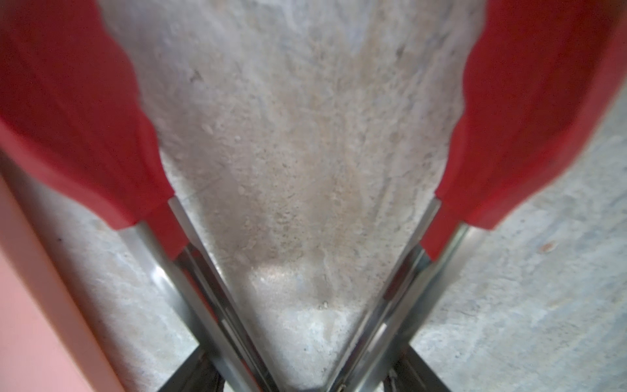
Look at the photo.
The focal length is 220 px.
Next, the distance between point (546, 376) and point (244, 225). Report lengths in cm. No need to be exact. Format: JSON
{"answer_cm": 16}

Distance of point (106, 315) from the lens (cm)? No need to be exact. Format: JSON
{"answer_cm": 9}

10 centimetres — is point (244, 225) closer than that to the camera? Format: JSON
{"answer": true}

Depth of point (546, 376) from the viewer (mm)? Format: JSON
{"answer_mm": 108}

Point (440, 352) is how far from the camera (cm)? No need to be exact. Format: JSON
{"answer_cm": 10}

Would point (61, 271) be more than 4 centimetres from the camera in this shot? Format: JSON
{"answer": true}

